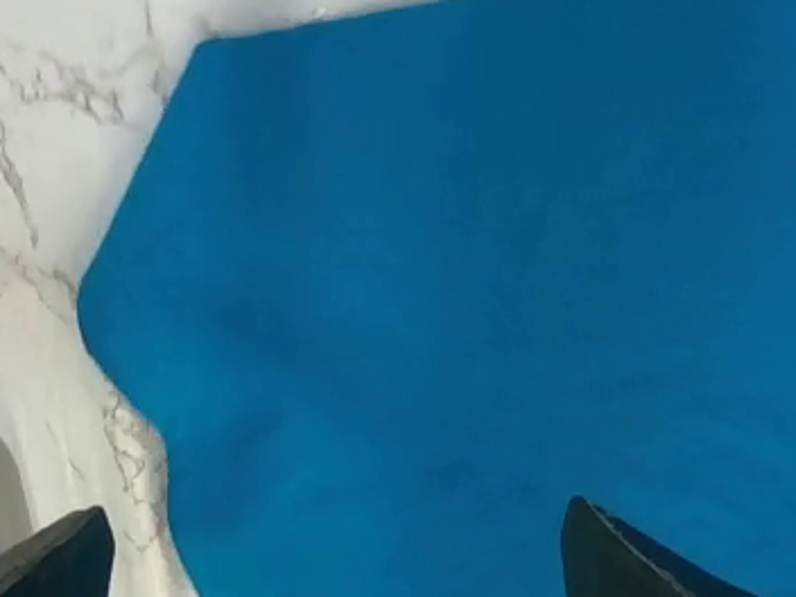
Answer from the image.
Input: Please estimate the fingertips' distance from the blue cloth at (602, 319). Use mm. A rough figure will do. Tell me briefly. (Use "unknown" if it's out of view.)
Output: Close to 143 mm.
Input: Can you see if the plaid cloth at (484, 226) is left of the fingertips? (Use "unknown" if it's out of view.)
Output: unknown
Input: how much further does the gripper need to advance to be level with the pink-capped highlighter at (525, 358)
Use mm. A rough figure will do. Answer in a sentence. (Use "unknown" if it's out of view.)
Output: unknown
